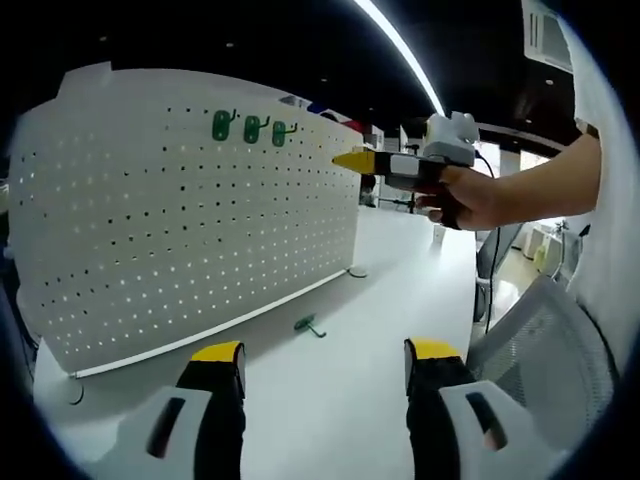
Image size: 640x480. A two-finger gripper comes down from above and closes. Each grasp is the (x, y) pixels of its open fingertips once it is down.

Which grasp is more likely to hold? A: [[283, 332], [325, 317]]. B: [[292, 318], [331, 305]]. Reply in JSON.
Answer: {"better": "A", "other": "misses"}

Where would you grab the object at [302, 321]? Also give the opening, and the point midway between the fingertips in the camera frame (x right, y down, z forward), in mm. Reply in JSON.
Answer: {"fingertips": [[297, 318], [314, 331]], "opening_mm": 43, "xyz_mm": [-29, 138, 346]}

